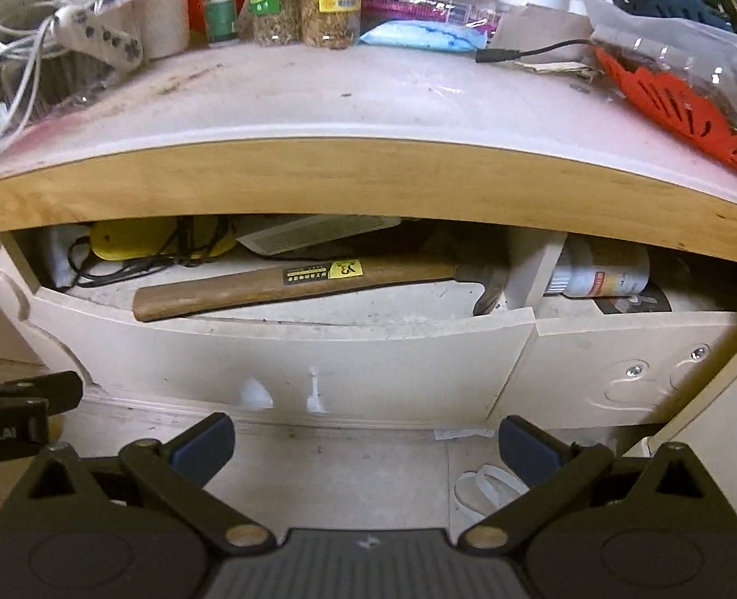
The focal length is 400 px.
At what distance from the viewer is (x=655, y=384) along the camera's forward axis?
0.319 m

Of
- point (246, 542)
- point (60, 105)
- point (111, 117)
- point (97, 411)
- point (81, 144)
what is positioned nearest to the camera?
point (246, 542)

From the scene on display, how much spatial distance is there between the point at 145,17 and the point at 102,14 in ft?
0.296

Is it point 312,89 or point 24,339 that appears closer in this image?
point 312,89

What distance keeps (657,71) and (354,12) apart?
27.0 centimetres

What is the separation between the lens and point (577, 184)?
199 mm

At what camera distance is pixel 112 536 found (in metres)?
0.046

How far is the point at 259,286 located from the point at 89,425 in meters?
0.363

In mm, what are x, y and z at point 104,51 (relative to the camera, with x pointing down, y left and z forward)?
(-231, 239, 264)

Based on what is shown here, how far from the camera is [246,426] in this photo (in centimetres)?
45.8

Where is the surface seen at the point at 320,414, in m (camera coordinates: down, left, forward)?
(0.114, 0.048, 0.394)

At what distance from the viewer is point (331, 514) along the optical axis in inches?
15.33

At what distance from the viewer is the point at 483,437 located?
0.448 meters

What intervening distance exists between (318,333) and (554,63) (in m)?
0.324

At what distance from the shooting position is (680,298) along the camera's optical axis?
1.128ft

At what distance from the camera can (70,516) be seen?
0.156ft

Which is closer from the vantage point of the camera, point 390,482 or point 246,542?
point 246,542

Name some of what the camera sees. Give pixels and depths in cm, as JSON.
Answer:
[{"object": "white bottle", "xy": [604, 273], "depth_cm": 30.8}, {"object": "divider", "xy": [532, 273], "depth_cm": 28.1}]
